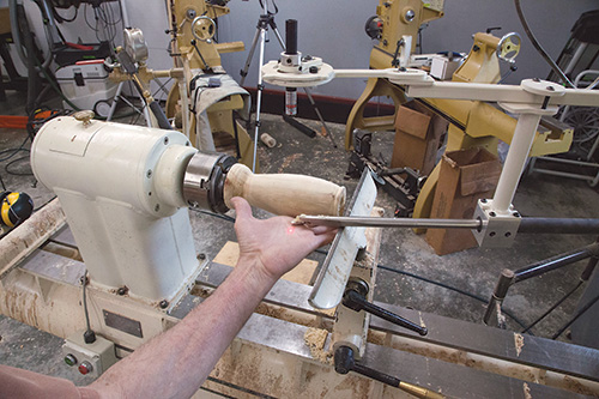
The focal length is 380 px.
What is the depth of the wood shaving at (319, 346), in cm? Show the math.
Endpoints: (315, 328), (321, 363)
Actual size ≈ 8.8 cm
Apparent size = √((321 − 315)² + (363 − 328)²) = 36 px
Distance = focal length × actual size ÷ apparent size = 380 × 8.8 ÷ 36 = 92.9 cm
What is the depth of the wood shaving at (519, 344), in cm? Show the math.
Endpoints: (515, 332), (518, 356)
Actual size ≈ 6.4 cm
Apparent size = √((518 − 515)² + (356 − 332)²) = 24 px
Distance = focal length × actual size ÷ apparent size = 380 × 6.4 ÷ 24 = 101.3 cm
